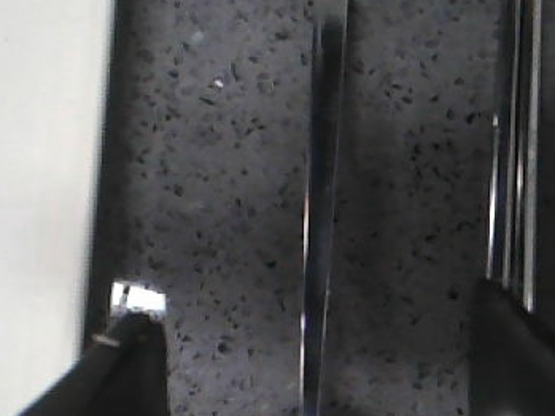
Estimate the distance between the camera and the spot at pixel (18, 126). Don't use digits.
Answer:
seven inches
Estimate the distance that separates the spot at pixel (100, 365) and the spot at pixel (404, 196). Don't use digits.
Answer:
four inches
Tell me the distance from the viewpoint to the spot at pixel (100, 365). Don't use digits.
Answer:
four inches
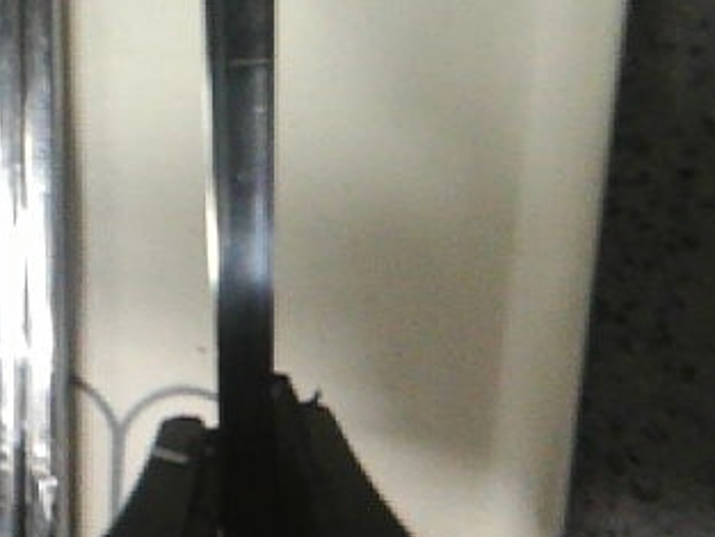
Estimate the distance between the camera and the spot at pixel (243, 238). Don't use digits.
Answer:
five inches
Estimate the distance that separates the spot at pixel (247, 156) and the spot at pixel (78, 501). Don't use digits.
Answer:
three inches
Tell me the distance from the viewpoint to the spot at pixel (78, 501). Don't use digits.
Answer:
seven inches
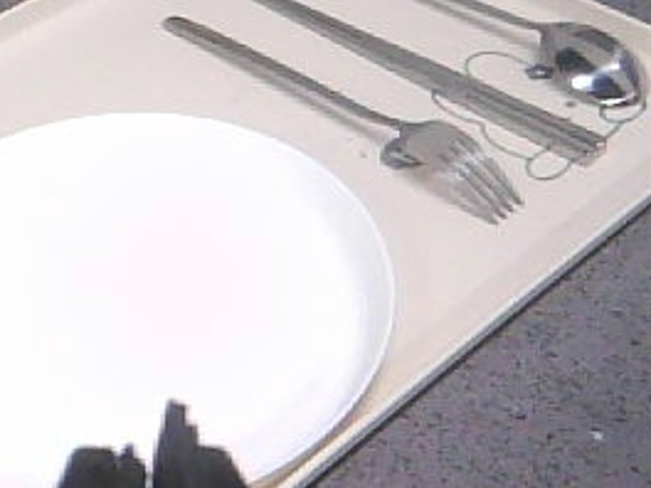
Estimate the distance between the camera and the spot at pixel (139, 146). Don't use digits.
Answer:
eighteen inches
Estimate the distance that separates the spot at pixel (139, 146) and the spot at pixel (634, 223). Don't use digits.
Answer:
seven inches
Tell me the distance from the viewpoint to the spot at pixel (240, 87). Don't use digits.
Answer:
twenty inches
